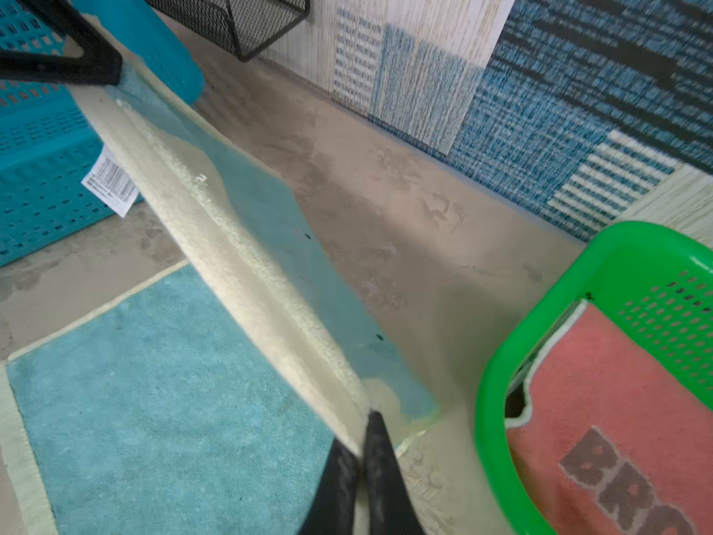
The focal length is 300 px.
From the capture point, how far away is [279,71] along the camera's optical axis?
0.467 m

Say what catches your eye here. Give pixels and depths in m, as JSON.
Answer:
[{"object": "coral towel", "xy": [631, 417], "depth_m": 0.221}, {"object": "green basket", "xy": [492, 370], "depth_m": 0.185}]

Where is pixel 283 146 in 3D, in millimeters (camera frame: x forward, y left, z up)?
(386, 93, 145)

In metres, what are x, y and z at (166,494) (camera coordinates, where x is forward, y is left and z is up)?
(0.222, 0.137, -0.154)

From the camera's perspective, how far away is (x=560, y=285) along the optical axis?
0.707ft

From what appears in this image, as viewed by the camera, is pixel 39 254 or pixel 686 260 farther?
pixel 39 254

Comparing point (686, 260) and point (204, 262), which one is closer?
point (204, 262)

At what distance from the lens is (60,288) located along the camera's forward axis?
28.0 cm

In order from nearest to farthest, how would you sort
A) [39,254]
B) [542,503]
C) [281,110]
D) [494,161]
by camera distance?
[542,503] < [39,254] < [494,161] < [281,110]

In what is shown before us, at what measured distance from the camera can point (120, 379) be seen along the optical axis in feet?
0.826

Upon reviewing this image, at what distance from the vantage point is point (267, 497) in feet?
0.740

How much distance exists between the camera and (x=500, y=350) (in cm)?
19.2

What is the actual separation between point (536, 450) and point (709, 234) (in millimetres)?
299

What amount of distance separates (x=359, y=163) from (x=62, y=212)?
0.301m

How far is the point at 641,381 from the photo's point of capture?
230mm

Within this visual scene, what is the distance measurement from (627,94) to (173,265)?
1.504ft

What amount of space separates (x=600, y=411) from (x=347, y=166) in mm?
333

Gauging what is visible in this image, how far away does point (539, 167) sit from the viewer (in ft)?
1.188
